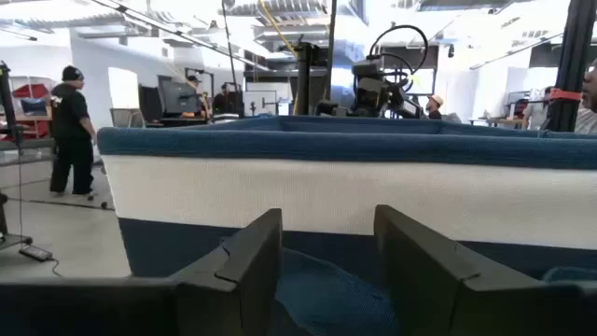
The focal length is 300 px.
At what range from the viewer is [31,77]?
13.778 feet

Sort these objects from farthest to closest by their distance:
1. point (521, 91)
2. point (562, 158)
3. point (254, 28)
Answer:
point (254, 28)
point (521, 91)
point (562, 158)

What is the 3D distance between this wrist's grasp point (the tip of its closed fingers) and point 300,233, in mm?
24

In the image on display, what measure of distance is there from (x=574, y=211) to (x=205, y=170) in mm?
150

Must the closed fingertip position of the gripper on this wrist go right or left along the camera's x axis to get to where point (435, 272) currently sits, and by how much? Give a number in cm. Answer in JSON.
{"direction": "right", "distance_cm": 2.0}

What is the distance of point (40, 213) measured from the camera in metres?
2.83

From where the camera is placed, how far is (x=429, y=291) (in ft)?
0.23

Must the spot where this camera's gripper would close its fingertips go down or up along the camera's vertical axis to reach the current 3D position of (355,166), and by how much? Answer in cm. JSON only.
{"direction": "up", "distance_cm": 2.1}

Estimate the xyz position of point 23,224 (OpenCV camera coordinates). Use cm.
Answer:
(-235.4, 44.7, 254.1)

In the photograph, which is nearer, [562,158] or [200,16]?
[562,158]

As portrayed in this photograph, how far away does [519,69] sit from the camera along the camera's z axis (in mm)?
4053

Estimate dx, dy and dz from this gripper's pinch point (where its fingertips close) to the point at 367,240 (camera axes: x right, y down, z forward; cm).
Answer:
(1.7, 0.9, 1.6)

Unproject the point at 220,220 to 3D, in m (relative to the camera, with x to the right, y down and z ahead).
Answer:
(-0.036, 0.022, 0.135)

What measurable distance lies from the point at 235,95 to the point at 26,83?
9.304 ft

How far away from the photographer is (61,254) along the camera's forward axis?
2.08 metres

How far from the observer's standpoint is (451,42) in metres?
4.41

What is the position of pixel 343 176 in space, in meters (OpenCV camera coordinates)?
(0.017, 0.002, 0.123)

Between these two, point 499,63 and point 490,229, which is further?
point 499,63

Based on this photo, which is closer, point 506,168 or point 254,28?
point 506,168

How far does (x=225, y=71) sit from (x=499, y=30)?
158.15 inches

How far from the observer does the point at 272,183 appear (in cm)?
12.8

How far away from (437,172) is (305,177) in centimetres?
5.2

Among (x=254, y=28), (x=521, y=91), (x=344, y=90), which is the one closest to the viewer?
(x=344, y=90)

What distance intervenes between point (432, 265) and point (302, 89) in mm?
1172

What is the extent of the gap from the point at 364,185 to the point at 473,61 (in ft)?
16.83

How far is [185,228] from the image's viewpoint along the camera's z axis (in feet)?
0.46

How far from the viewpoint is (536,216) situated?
11.9 cm
